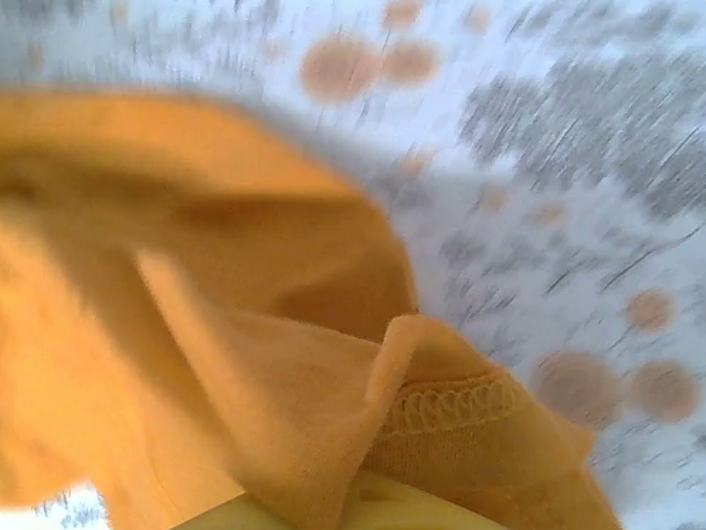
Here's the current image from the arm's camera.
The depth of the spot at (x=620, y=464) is 0.251 meters.
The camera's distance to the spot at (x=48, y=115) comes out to 0.302 meters.
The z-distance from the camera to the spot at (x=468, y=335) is 0.275 meters.
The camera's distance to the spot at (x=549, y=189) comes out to 0.298 meters.
